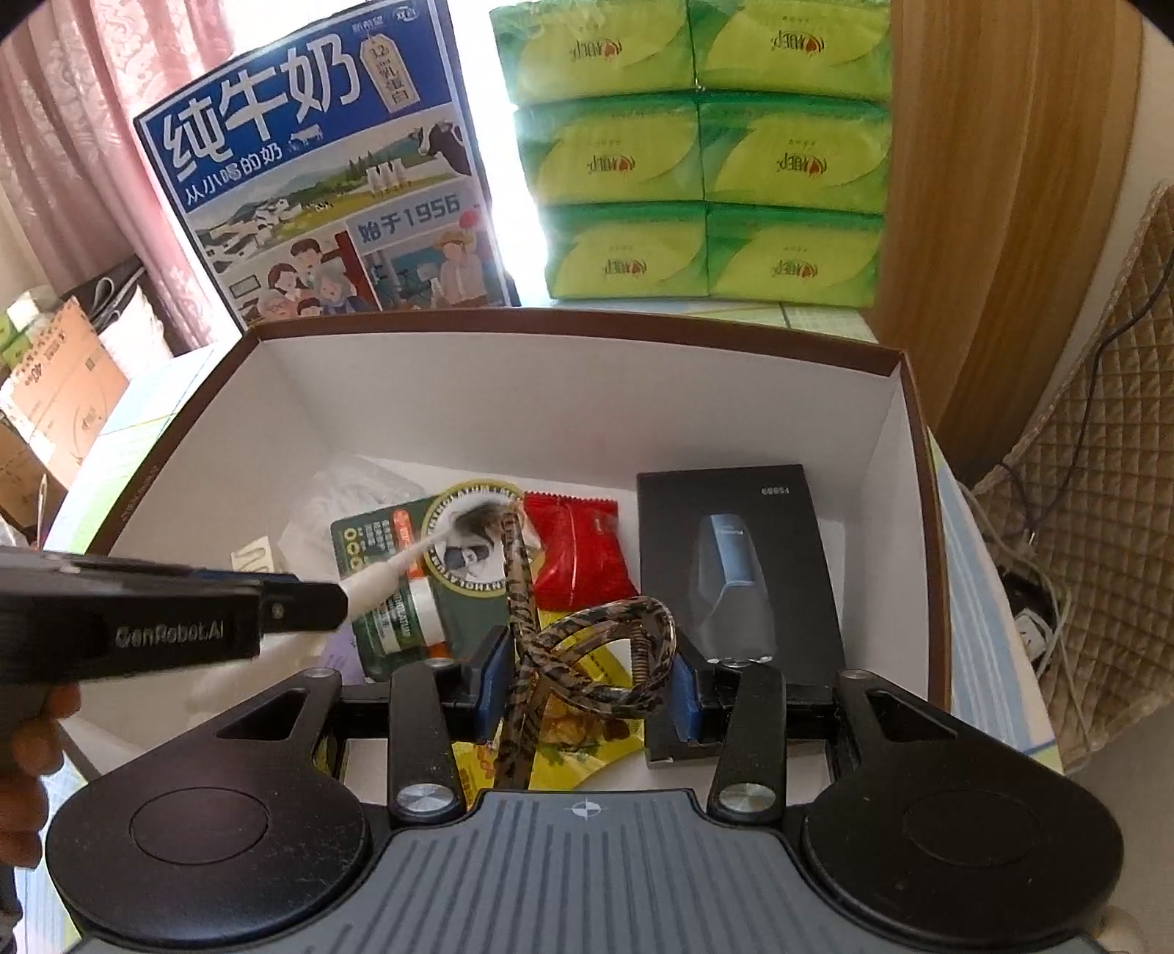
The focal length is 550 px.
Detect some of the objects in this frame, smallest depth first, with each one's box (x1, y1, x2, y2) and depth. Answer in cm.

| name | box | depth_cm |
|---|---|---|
| yellow snack packet | [453, 611, 643, 804] | 21.9 |
| black product box | [638, 465, 845, 762] | 22.2 |
| red snack packet | [524, 492, 636, 612] | 25.2 |
| white open box | [81, 309, 950, 749] | 25.7 |
| green package | [331, 478, 522, 682] | 26.1 |
| green package | [700, 93, 892, 214] | 29.9 |
| green package | [516, 94, 703, 205] | 31.7 |
| clear plastic bag | [277, 454, 426, 580] | 33.8 |
| green package | [707, 205, 883, 307] | 36.0 |
| green tissue pack | [543, 203, 707, 299] | 38.5 |

